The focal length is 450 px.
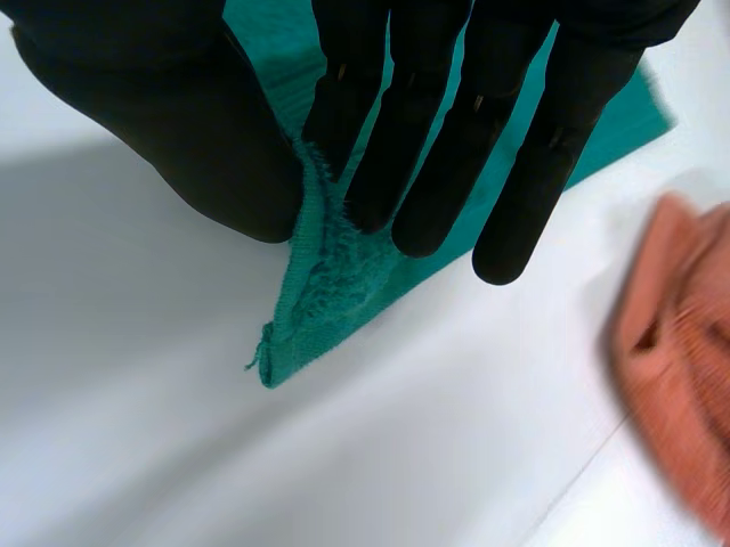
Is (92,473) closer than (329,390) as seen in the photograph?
Yes

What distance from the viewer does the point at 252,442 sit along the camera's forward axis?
6.41 inches

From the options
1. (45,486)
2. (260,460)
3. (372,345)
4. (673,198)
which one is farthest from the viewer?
(673,198)

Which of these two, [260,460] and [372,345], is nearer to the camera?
[260,460]

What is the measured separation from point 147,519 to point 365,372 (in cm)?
9.2

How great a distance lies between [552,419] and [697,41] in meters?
0.43

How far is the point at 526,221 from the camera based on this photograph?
0.13 m

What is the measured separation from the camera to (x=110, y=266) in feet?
0.49

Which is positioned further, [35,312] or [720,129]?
[720,129]

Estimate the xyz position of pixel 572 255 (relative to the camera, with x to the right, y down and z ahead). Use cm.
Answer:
(12.8, -0.8, 27.1)

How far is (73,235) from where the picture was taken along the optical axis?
14.5cm

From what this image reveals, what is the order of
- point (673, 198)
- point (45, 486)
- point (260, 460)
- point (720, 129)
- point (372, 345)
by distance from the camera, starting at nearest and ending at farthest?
point (45, 486)
point (260, 460)
point (372, 345)
point (673, 198)
point (720, 129)

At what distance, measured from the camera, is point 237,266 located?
0.17 meters

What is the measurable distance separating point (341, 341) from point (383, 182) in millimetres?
73

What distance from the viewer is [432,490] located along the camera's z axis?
196 mm

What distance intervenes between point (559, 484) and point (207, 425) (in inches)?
7.37

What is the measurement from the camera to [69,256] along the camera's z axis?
5.67 inches

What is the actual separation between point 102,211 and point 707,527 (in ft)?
1.18

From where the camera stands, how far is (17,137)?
0.463 feet

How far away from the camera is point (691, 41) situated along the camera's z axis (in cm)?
42.6

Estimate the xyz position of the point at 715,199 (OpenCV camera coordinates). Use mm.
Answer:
(314, -62, 394)

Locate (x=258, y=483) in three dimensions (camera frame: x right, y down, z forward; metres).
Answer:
(-0.037, 0.077, 0.161)

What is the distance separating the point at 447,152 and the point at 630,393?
19.6cm
